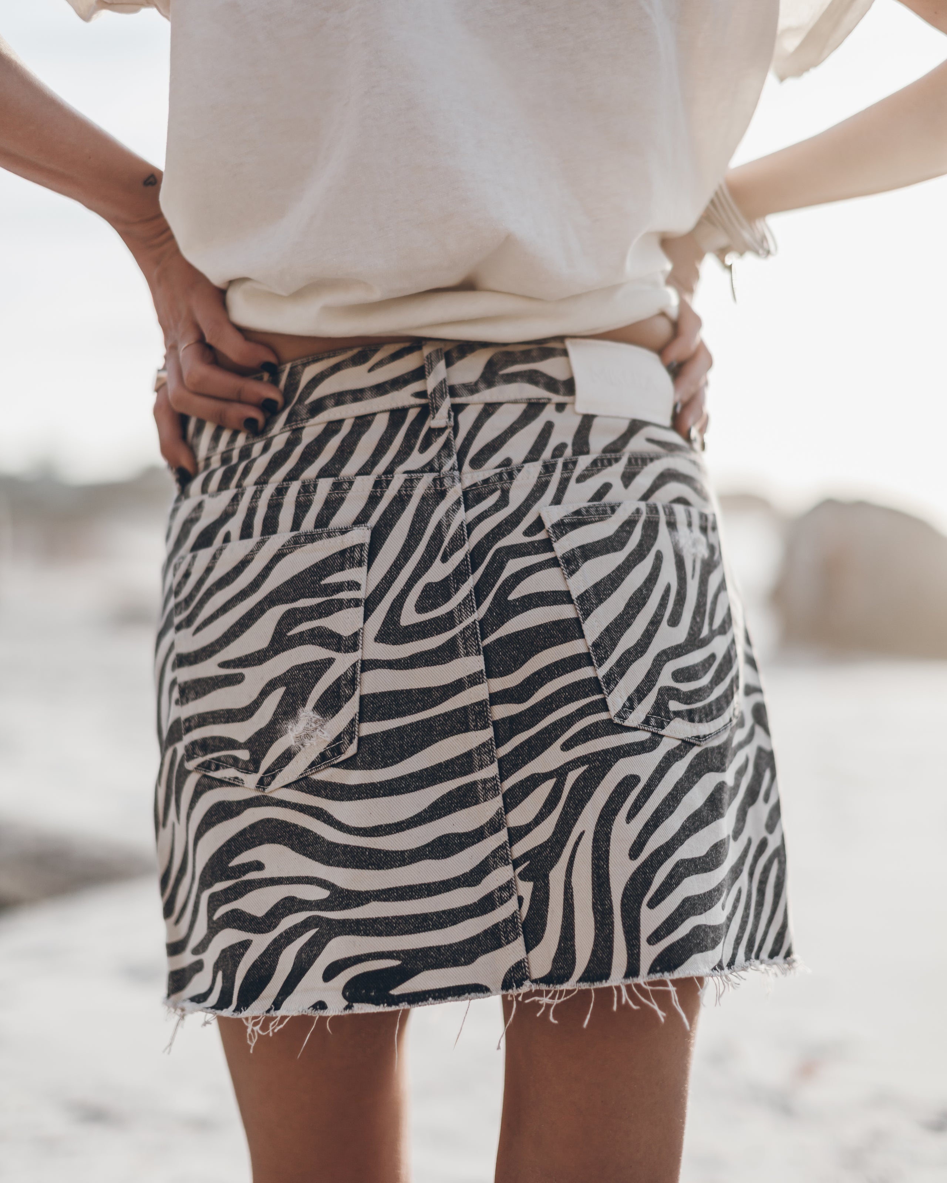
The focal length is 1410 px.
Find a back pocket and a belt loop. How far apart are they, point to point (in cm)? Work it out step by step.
Back pocket: pixel (270, 654), depth ≈ 84.4 cm
Belt loop: pixel (437, 383), depth ≈ 84.9 cm
Difference across the image ≈ 19.1 cm
Depth difference = 84.9 − 84.4 = 0.5 cm
Distance = √(difference across the image² + depth difference²) = √(19.1² + 0.5²) = 19.1 cm
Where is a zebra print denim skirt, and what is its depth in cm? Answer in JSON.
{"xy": [454, 701], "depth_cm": 81.8}
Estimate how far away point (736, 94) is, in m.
0.892
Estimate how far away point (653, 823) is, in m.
0.812
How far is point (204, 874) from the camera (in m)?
0.860
